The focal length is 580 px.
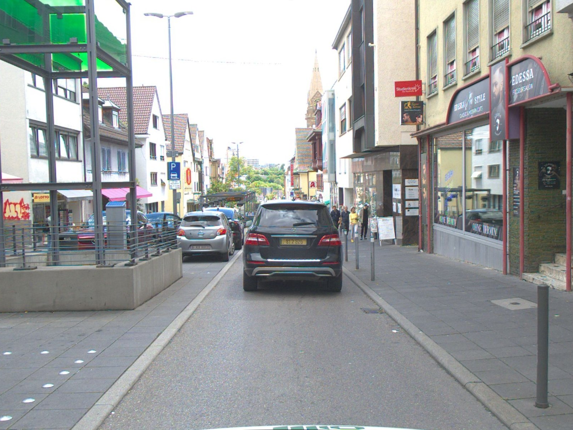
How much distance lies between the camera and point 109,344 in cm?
665

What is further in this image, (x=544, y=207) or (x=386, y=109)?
(x=386, y=109)

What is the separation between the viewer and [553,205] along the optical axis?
1097cm

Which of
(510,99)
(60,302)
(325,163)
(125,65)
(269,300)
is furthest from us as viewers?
(325,163)

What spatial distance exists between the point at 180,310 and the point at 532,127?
7.19 m

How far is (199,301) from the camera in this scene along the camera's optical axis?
32.0 feet

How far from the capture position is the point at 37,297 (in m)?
8.79

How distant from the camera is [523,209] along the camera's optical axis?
11.0 meters

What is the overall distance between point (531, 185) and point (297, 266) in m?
4.70

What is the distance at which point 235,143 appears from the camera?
188 feet

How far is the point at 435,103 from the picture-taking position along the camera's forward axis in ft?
56.1

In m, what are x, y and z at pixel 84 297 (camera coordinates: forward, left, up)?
(8.79, 3.07, -1.19)

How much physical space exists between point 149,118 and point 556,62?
156 ft

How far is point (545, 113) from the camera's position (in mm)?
10804

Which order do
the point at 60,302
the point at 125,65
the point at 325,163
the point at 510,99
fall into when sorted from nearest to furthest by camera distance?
the point at 60,302
the point at 510,99
the point at 125,65
the point at 325,163

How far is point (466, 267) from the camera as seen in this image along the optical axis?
44.1ft

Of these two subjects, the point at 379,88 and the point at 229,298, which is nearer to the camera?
the point at 229,298

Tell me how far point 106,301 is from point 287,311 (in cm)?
277

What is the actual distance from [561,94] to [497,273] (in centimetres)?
395

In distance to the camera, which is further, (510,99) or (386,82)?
(386,82)

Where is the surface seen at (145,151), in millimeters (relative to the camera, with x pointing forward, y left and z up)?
(52579, 12786, 5537)

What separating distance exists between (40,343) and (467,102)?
34.0 feet

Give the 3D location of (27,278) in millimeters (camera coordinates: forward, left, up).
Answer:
(8781, 3926, -925)
